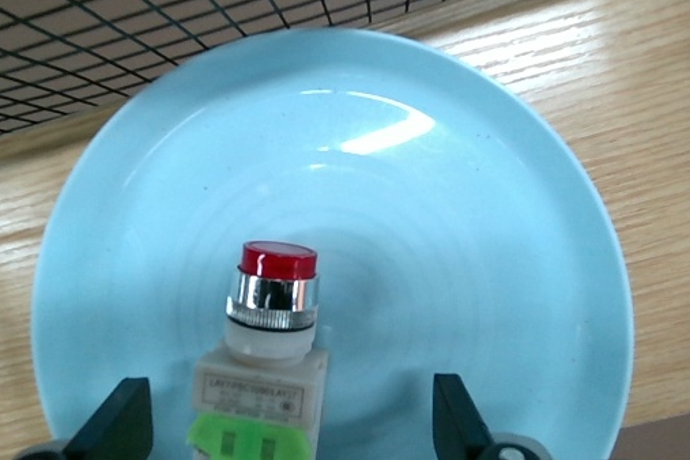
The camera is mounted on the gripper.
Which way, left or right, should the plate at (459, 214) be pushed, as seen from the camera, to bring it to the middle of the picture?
left
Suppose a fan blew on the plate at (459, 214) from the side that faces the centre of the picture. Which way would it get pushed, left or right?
right
